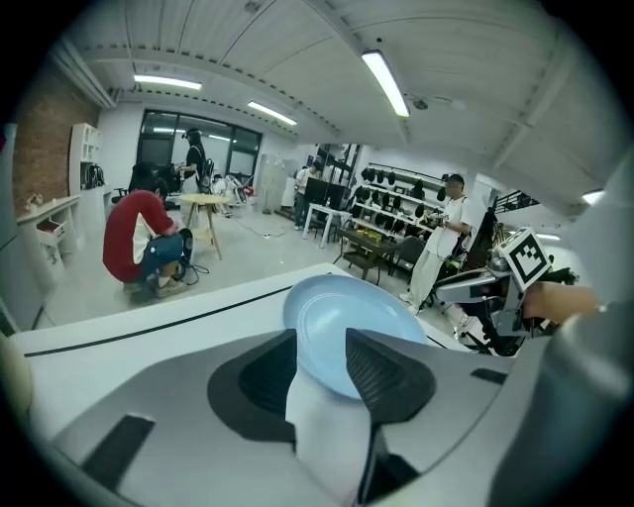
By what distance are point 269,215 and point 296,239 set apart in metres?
1.840

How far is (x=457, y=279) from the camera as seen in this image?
0.203 m

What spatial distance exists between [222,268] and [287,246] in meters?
1.228

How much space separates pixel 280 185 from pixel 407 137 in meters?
3.887

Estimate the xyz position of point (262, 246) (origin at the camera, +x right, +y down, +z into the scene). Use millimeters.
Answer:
(-931, -151, 2337)

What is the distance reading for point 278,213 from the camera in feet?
15.656

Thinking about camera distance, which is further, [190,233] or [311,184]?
[311,184]

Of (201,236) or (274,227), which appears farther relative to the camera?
(274,227)

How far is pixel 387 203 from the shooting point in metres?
2.809

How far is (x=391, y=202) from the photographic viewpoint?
2801mm

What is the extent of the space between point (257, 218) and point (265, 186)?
1.336 meters

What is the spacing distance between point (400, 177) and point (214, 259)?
3463 millimetres

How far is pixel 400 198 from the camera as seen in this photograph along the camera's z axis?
2.632 metres

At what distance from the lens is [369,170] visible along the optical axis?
275.7 cm

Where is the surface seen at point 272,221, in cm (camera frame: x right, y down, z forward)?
(-122.2, -89.7, 378.6)

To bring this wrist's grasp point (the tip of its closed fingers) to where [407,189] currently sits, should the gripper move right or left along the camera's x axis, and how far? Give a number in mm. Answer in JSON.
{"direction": "right", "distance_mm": 1741}

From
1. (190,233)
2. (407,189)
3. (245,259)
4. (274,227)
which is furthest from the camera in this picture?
(274,227)

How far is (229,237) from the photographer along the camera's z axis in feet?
7.523

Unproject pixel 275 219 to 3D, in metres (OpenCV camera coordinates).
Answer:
(-1.217, -1.010, 4.033)

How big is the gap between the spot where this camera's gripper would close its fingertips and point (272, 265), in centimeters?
189.2

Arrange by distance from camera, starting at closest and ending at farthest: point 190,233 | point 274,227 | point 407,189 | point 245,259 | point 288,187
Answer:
point 190,233 → point 245,259 → point 407,189 → point 274,227 → point 288,187

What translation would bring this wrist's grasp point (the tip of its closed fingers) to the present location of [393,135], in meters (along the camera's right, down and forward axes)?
(1.719, -2.857, 2.607)

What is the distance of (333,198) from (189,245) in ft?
7.826

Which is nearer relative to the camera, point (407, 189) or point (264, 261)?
point (264, 261)

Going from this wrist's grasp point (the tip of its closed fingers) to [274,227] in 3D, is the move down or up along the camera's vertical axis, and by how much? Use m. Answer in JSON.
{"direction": "up", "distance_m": 0.708}

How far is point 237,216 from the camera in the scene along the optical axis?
3.437m

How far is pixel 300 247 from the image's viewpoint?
106.74 inches
